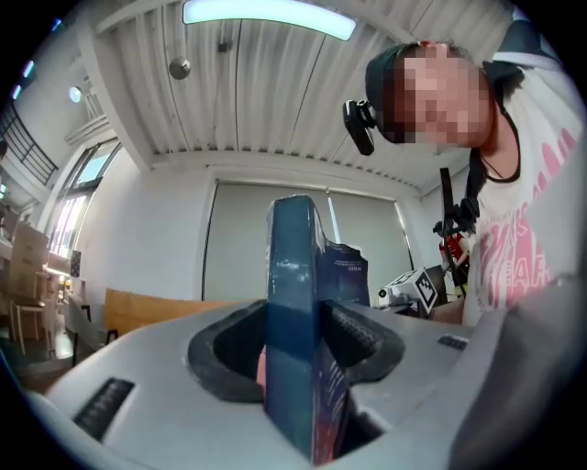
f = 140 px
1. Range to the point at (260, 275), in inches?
Estimated at 58.4 inches.
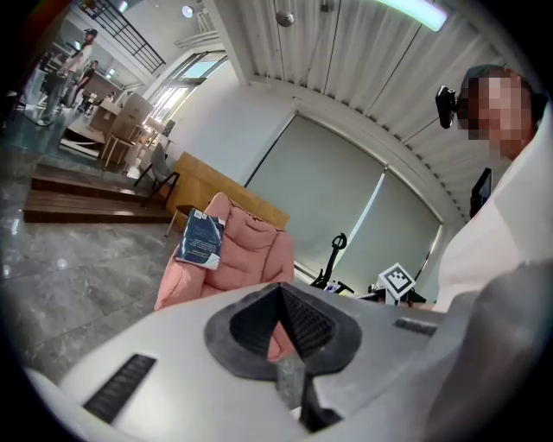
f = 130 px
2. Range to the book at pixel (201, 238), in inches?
Estimated at 20.9 inches.
